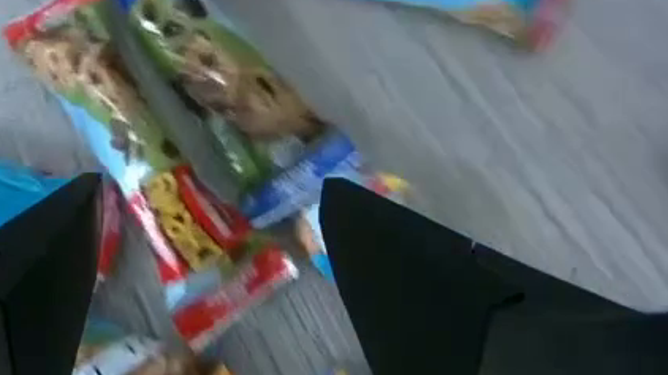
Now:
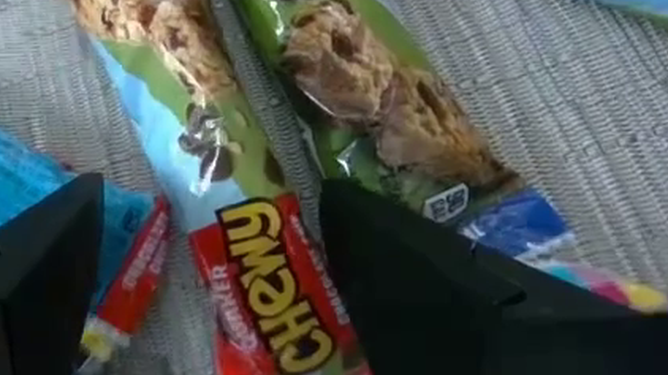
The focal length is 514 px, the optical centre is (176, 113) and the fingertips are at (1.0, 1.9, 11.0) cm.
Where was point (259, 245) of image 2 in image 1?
[167, 199]
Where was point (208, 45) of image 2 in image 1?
[115, 79]
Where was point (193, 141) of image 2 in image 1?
[117, 142]
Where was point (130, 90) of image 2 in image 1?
[78, 116]
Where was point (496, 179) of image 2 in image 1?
[316, 129]
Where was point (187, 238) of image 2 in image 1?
[126, 203]
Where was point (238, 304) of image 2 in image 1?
[161, 236]
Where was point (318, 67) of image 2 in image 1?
[195, 78]
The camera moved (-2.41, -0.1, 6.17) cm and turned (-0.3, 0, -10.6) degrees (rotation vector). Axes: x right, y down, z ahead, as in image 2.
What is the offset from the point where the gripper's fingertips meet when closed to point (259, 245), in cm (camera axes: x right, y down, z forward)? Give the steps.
Same point in image 1: (167, 199)
Lens distortion: small
Without the rotation = (167, 199) rotated by (0.3, 0, 10.6) degrees = (152, 193)
Parallax in x = 152 - 259 = -107 px
Pixels from centre = 152 - 176 = -24 px
Depth = (focal length * move right - pixels from centre * move ahead) / parallax = (514 * (-2.41) - (-24) * 6.17) / (-107) = (-1238.74 - (-148.08)) / (-107) = -1090.66 / (-107) = 10.2 cm
Right of the camera = (x - centre x) * depth / focal length = (259 - 176) * 10.2 / 514 = 1.6 cm
Down from the camera = (y - centre y) * depth / focal length = (245 - 113) * 10.2 / 514 = 2.6 cm
From the fingertips = (right, down, depth) - fingertips = (1.6, 2.6, 10.2) - (1.0, 1.9, 11.0) = (0.6, 0.7, -0.8) cm
Between the fingers? yes
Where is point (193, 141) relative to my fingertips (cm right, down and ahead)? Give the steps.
Same point in image 1: (117, 142)
Lens distortion: small
Without the rotation = (117, 142) rotated by (0.3, 0, 10.6) degrees = (113, 128)
Parallax in x = 113 - 193 = -80 px
Pixels from centre = 113 - 176 = -63 px
Depth = (focal length * move right - pixels from centre * move ahead) / parallax = (514 * (-2.41) - (-63) * 6.17) / (-80) = (-1238.74 - (-388.71)) / (-80) = -850.03 / (-80) = 10.6 cm
Right of the camera = (x - centre x) * depth / focal length = (193 - 176) * 10.6 / 514 = 0.4 cm
Down from the camera = (y - centre y) * depth / focal length = (141 - 113) * 10.6 / 514 = 0.6 cm
From the fingertips = (right, down, depth) - fingertips = (0.4, 0.6, 10.6) - (1.0, 1.9, 11.0) = (-0.6, -1.3, -0.4) cm
Between the fingers? maybe
